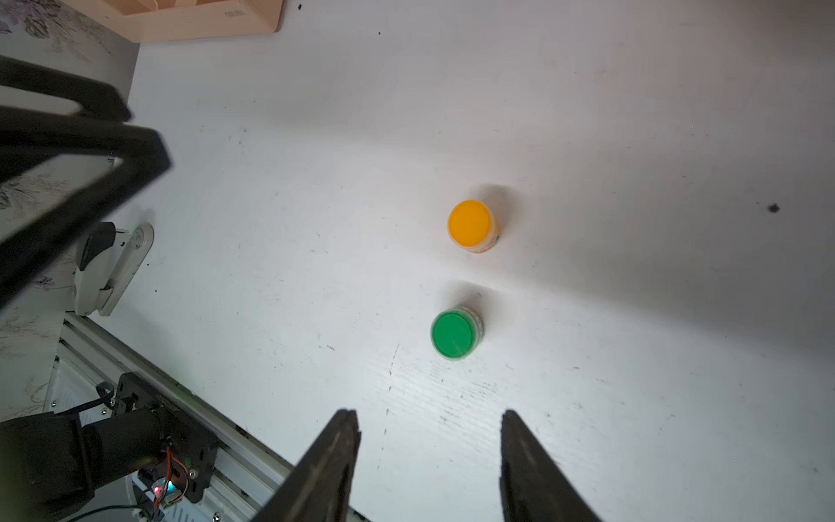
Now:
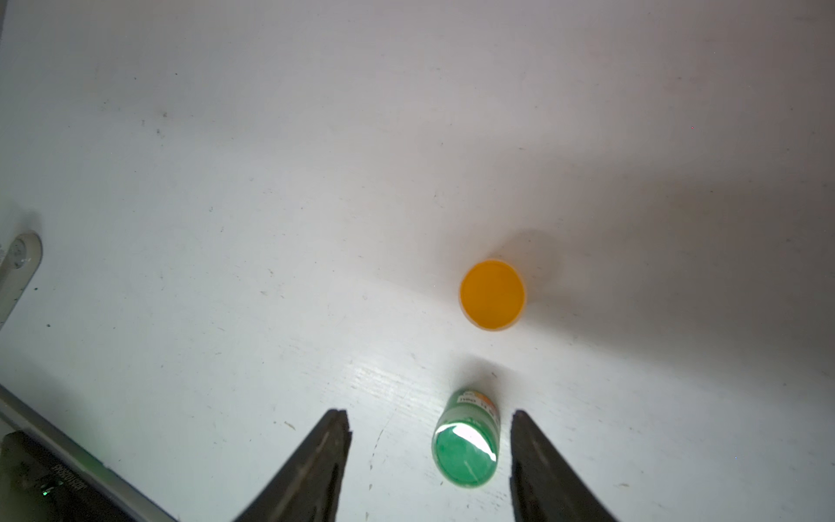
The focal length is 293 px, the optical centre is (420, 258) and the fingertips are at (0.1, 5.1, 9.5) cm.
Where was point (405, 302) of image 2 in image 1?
[414, 246]
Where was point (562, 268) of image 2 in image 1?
[525, 214]
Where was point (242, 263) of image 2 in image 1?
[298, 231]
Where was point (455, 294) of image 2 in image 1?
[445, 225]
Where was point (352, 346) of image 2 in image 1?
[377, 282]
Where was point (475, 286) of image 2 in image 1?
[459, 217]
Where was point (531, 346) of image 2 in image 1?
[505, 270]
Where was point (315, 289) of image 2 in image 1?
[350, 244]
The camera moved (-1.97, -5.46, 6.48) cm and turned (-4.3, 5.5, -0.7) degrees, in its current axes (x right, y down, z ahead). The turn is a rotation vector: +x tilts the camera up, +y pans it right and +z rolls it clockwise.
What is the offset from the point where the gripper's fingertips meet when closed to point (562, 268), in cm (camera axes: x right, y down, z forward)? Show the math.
Same point in image 1: (525, 214)
Lens distortion: small
Without the rotation = (525, 214) rotated by (4.3, -5.5, 0.7) degrees = (496, 194)
Parallax in y = 194 - 268 = -74 px
Pixels from centre = 194 - 258 = -64 px
Depth = (focal length · move down - pixels from centre · move ahead) / parallax = (293 · (-5.46) - (-64) · 6.48) / (-74) = (-1599.78 - (-414.72)) / (-74) = -1185.06 / (-74) = 16.0 cm
Right of the camera = (x - centre x) · depth / focal length = (562 - 420) · 16.0 / 293 = 7.8 cm
Down from the camera = (y - centre y) · depth / focal length = (268 - 258) · 16.0 / 293 = 0.5 cm
Offset = (right, down, depth) - fingertips = (7.8, 0.5, 16.0) - (0.1, 5.1, 9.5) = (7.7, -4.6, 6.5) cm
If I closed now, would that point be between the fingertips? no
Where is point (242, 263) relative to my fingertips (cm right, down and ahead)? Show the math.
Same point in image 1: (298, 231)
Lens distortion: small
Without the rotation = (298, 231) rotated by (4.3, -5.5, 0.7) degrees = (263, 205)
Parallax in y = 205 - 263 = -58 px
Pixels from centre = 205 - 258 = -53 px
Depth = (focal length · move down - pixels from centre · move ahead) / parallax = (293 · (-5.46) - (-53) · 6.48) / (-58) = (-1599.78 - (-343.44)) / (-58) = -1256.34 / (-58) = 21.7 cm
Right of the camera = (x - centre x) · depth / focal length = (242 - 420) · 21.7 / 293 = -13.2 cm
Down from the camera = (y - centre y) · depth / focal length = (263 - 258) · 21.7 / 293 = 0.4 cm
Offset = (right, down, depth) - fingertips = (-13.2, 0.4, 21.7) - (0.1, 5.1, 9.5) = (-13.3, -4.7, 12.2) cm
If I closed now, would that point be between the fingertips? no
